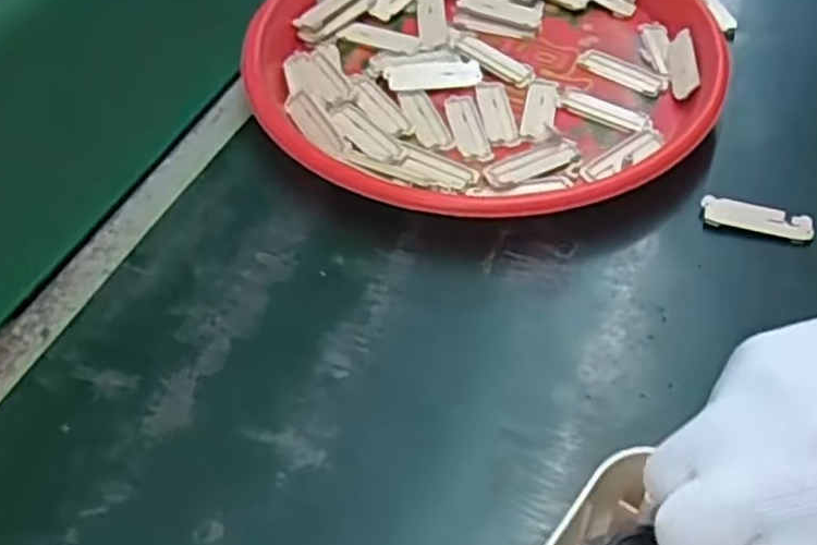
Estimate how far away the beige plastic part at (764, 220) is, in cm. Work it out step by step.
Edges: (700, 210), (815, 233)
True span ≈ 6.5 cm
Span in pixels = sqrt((815 - 700)^2 + (233 - 210)^2) = 117 px
Focal length ≈ 800 px
Distance from the camera = focal length * true span / span in pixels = 800 * 6.5 / 117 = 44.4 cm
